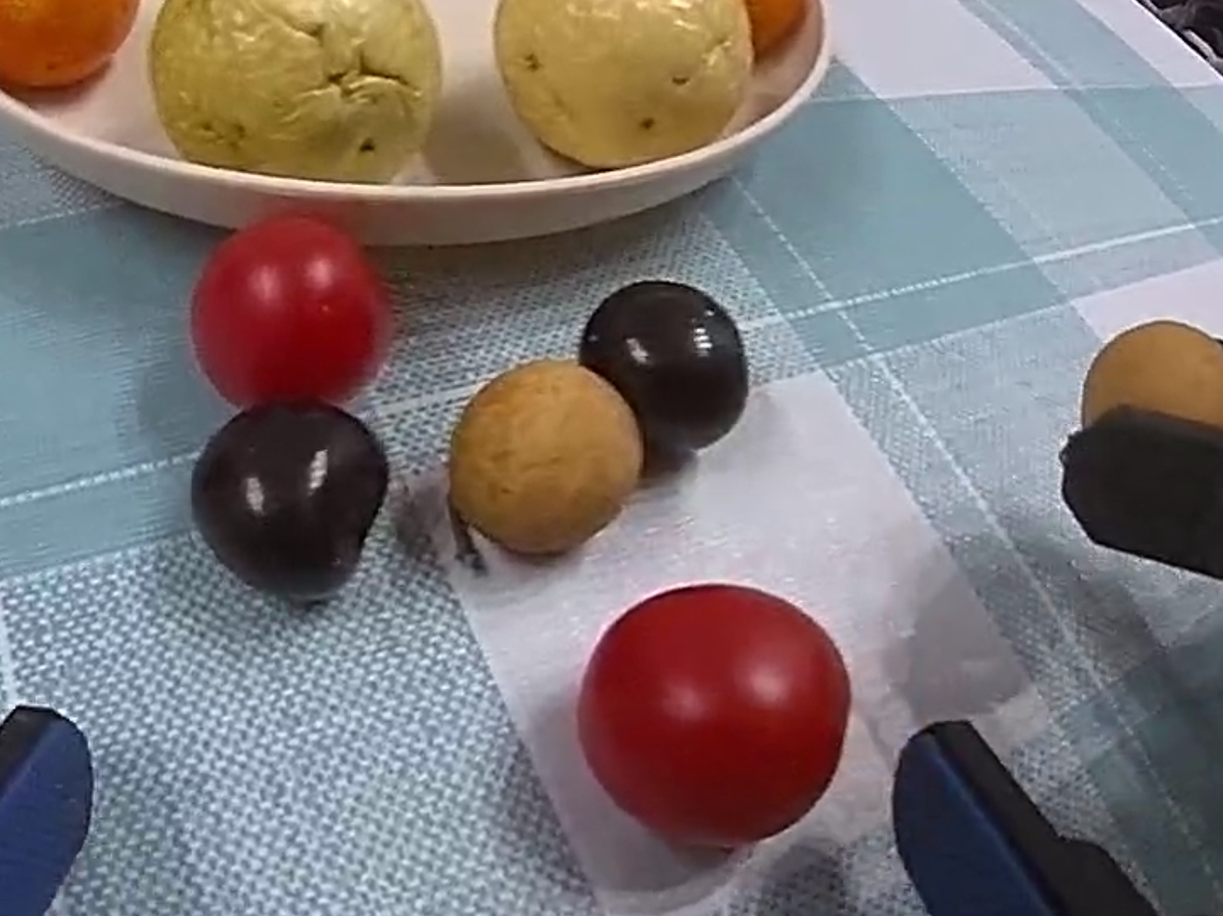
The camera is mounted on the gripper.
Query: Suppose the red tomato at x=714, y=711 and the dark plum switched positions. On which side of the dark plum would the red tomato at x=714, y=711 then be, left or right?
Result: left
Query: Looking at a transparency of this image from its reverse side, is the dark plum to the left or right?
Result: right
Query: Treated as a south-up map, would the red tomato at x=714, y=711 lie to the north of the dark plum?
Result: yes
